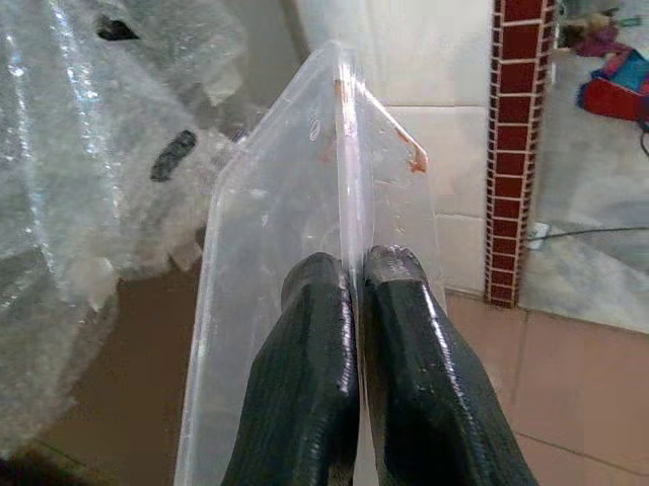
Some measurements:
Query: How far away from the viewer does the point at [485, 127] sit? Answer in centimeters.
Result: 58.4 centimeters
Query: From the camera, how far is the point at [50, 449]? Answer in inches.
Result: 13.4 inches
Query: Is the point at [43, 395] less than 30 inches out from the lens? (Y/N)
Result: Y
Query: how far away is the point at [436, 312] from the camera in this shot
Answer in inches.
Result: 2.7 inches
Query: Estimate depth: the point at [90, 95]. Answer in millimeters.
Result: 263 millimeters
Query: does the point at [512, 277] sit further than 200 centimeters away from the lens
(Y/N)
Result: N
